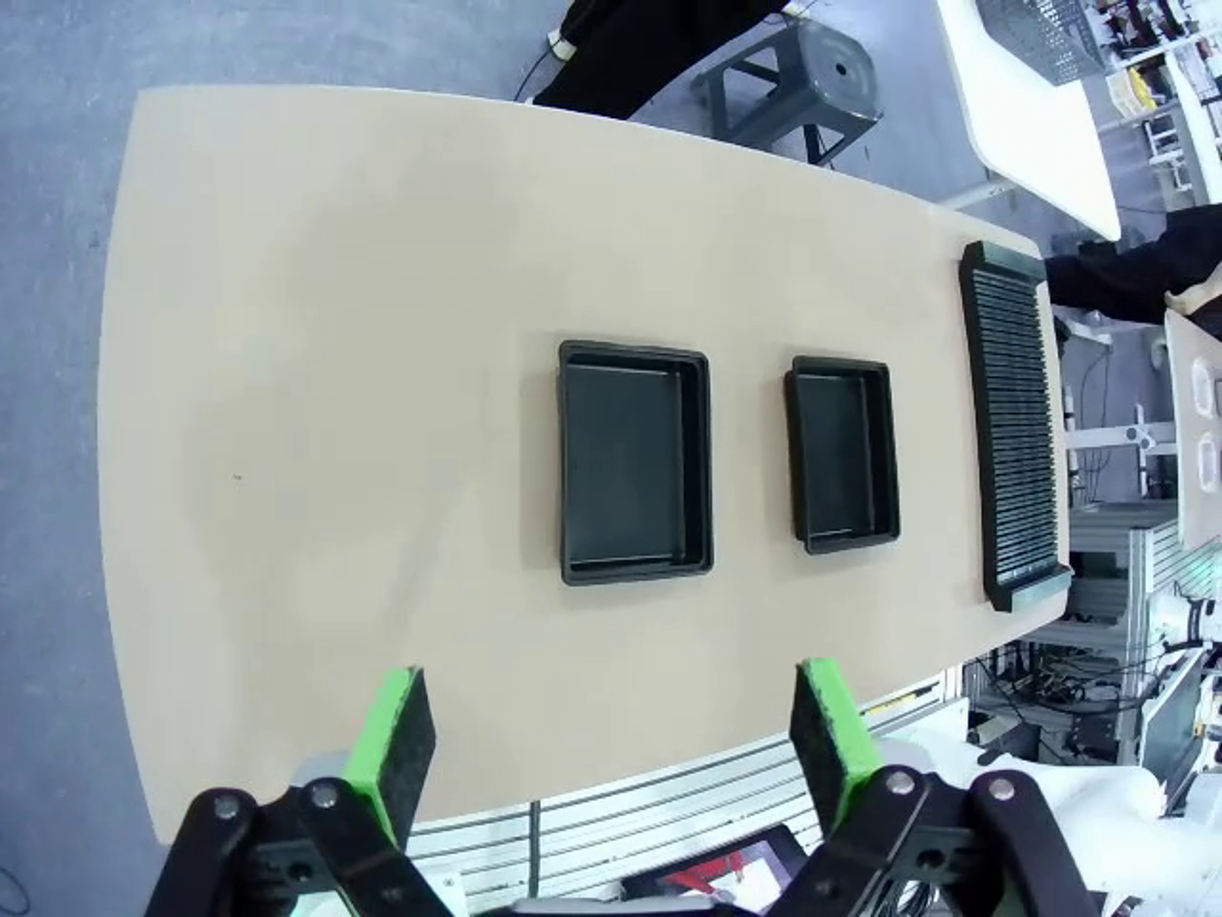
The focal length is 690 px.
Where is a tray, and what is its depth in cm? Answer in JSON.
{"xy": [634, 402], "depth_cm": 58.6}
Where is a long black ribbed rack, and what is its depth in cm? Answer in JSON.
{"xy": [999, 277], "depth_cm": 81.2}
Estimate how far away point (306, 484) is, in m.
0.466
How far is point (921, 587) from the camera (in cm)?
74.7
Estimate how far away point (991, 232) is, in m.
0.849
